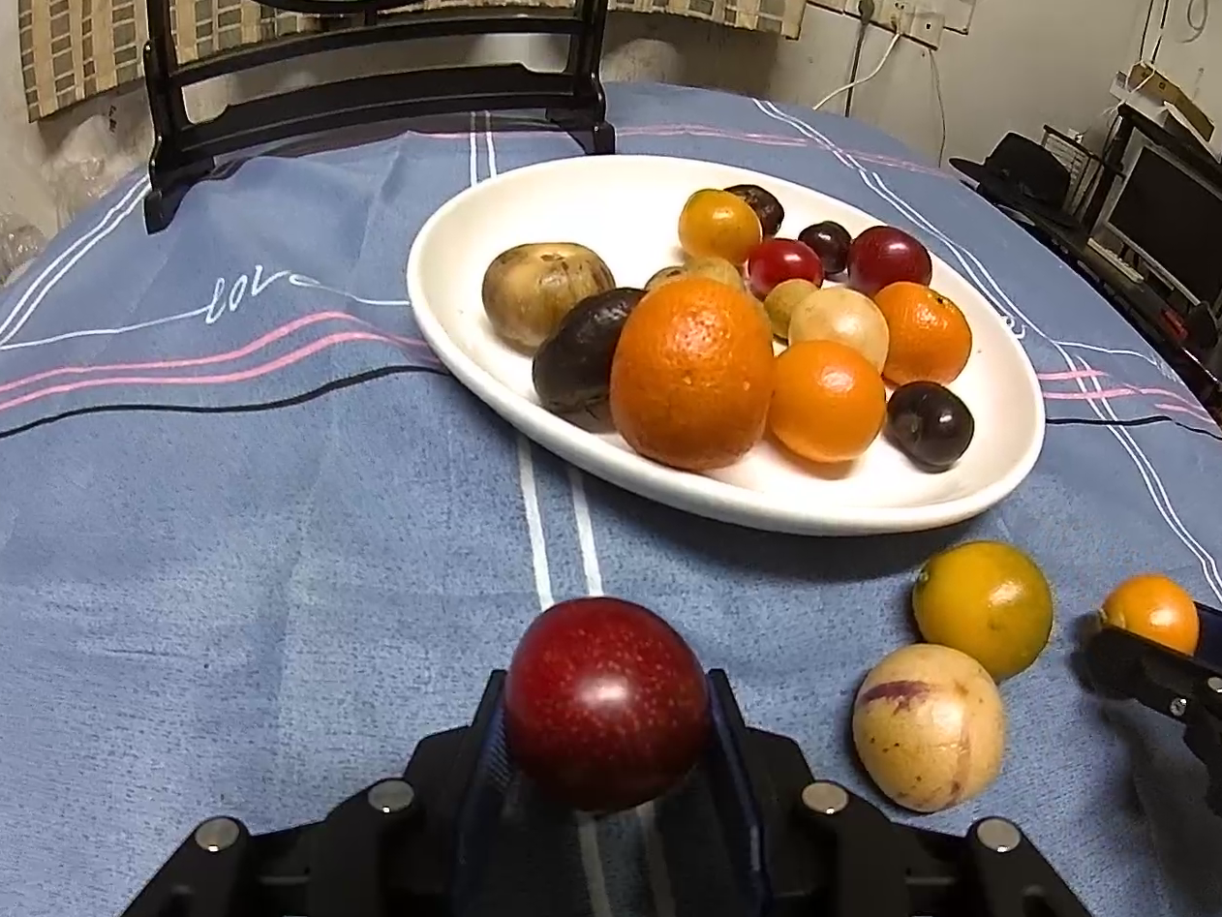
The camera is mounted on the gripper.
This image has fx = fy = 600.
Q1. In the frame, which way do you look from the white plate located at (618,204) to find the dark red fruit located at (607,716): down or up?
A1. down

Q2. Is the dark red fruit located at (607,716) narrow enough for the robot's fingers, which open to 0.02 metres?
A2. no

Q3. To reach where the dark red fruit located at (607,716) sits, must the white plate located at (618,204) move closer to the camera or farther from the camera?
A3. closer

